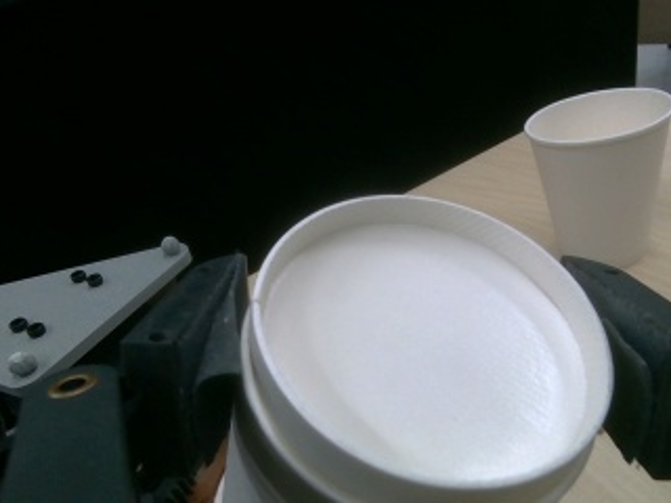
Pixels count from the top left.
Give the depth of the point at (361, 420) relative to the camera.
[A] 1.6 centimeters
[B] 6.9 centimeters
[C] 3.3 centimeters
B
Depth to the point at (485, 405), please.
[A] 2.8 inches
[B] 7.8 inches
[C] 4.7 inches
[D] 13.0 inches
A
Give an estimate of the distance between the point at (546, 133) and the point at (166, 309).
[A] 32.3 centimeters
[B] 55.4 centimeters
A
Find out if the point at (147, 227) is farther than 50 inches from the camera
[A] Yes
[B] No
B
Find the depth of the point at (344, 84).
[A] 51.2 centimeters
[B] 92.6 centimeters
A
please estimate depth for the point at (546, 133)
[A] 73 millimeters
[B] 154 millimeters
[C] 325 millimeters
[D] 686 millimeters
C
